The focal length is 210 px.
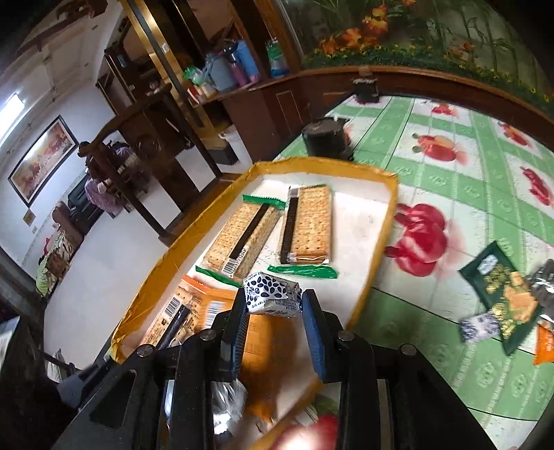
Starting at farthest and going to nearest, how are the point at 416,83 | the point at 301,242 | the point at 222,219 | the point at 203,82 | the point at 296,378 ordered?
the point at 203,82, the point at 416,83, the point at 222,219, the point at 301,242, the point at 296,378

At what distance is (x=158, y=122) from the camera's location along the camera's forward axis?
262.4 cm

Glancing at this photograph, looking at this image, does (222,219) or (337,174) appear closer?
(337,174)

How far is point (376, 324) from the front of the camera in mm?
140

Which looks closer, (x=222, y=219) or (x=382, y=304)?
(x=382, y=304)

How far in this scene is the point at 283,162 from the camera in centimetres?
24.5

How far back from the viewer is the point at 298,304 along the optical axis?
0.113m

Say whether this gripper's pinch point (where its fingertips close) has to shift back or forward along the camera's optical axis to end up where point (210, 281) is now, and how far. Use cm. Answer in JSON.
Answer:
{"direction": "forward", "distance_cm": 7.9}

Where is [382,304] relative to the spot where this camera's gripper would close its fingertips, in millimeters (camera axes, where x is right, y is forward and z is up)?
(85, 18, -15)

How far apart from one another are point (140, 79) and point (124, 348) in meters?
3.873

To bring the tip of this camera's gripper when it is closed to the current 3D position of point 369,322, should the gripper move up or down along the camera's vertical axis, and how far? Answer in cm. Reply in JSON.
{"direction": "down", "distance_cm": 2.8}

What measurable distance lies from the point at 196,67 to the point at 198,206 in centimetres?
147.3

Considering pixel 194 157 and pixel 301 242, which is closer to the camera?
pixel 301 242

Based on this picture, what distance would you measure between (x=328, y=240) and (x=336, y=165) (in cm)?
8.1

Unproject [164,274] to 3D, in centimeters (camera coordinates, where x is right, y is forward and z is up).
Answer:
(-12.2, 21.3, -3.9)

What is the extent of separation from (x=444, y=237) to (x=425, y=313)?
0.080 meters

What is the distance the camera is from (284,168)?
251 millimetres

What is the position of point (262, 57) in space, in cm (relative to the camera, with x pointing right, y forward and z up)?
(-7.6, 102.2, 119.8)

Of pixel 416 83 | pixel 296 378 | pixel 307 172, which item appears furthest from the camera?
pixel 416 83

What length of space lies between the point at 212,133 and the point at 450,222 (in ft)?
6.989

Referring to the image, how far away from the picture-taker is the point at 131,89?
2.123m

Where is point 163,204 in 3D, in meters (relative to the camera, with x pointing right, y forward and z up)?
(-1.246, 2.164, 0.393)

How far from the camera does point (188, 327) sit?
6.65 inches

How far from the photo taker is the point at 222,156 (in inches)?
80.80

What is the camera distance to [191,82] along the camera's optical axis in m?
1.377

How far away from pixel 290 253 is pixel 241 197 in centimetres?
12.0

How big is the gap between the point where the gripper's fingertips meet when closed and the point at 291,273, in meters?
0.060
